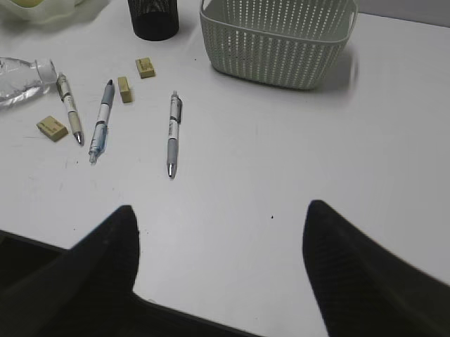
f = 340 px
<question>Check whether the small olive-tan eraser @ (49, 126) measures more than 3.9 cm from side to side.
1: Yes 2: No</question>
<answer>2</answer>
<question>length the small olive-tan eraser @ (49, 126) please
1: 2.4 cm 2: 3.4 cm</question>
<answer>2</answer>
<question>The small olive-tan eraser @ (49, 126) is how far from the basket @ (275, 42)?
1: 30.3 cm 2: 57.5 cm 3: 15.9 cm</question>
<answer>1</answer>
